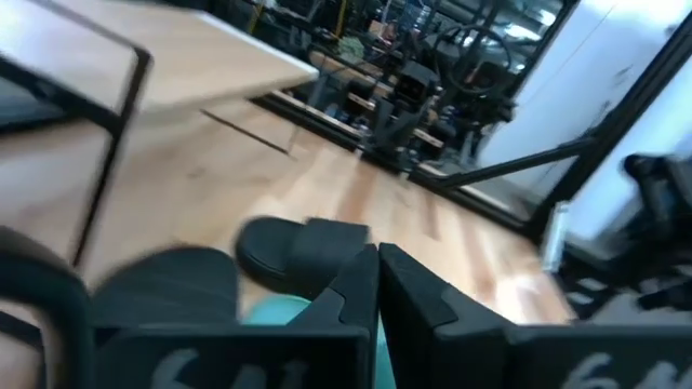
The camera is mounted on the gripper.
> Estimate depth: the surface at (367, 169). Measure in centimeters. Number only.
70.8
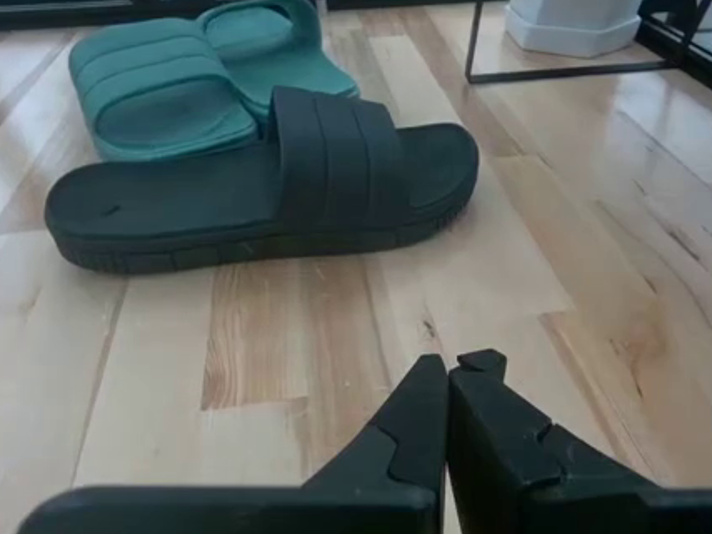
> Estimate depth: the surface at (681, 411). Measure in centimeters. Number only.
21.1
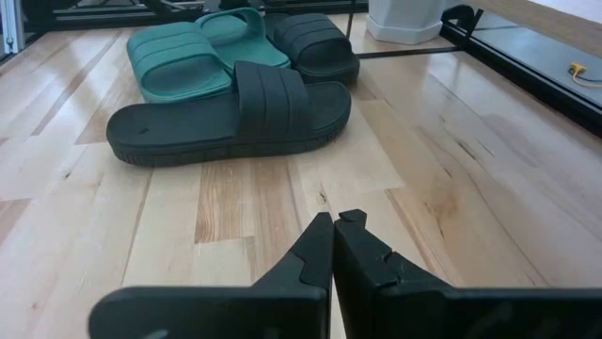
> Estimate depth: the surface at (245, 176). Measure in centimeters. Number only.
27.6
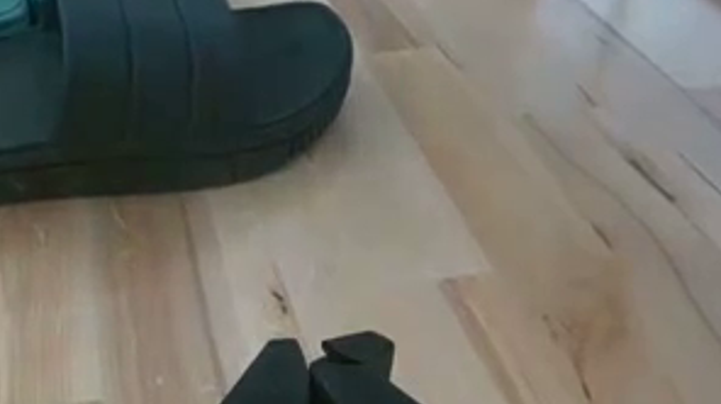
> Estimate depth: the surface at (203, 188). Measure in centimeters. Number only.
29.2
